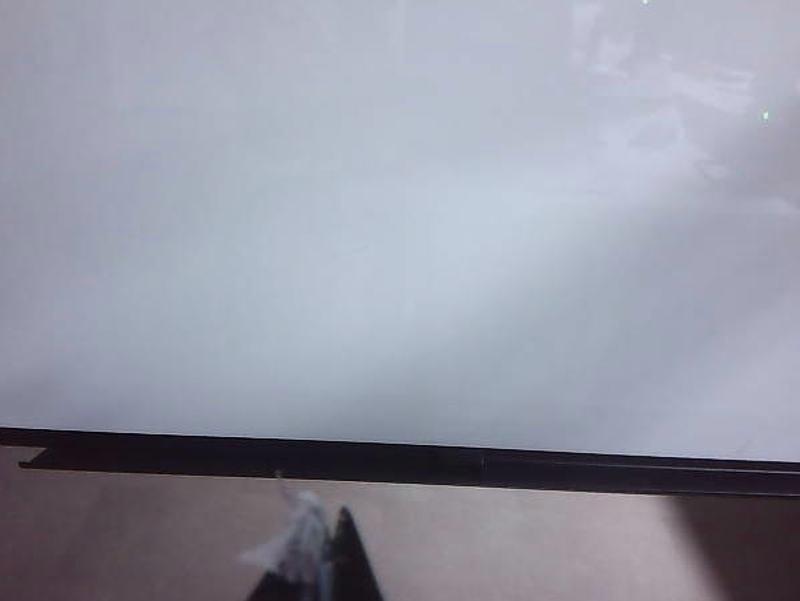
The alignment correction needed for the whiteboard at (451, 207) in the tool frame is 0.049 m right and 0.061 m down.
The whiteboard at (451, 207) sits 0.306 m from the gripper's fingertips.
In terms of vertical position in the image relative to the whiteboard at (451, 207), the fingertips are further down.
